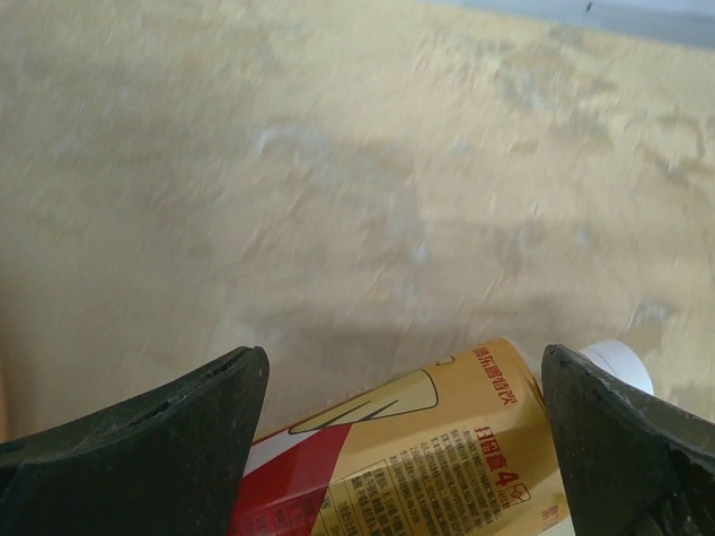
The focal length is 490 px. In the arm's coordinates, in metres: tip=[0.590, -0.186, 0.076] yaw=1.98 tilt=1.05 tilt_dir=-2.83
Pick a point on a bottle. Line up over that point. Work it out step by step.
Bottle: pixel (415, 451)
Where the gripper would land: (386, 360)
Offset right in the picture ≈ 0.003 m
Offset up in the picture ≈ -0.026 m
Picture right, in the arm's axes = (cos(yaw), sin(yaw)) = (cos(1.98), sin(1.98)) = (-0.398, 0.917)
Picture up, in the arm's axes = (-sin(yaw), cos(yaw)) = (-0.917, -0.398)
Move = offset right × picture right + offset up × picture up = 0.003 × (-0.398, 0.917) + (-0.026) × (-0.917, -0.398) = (0.023, 0.013) m
Goal = tip + move = (0.590, -0.186) + (0.023, 0.013) = (0.613, -0.173) m
Distance to move = √(0.023² + 0.013²) = 0.026 m
Already lined up (within 0.02 m)? 0.026 ≥ 0.02, so no
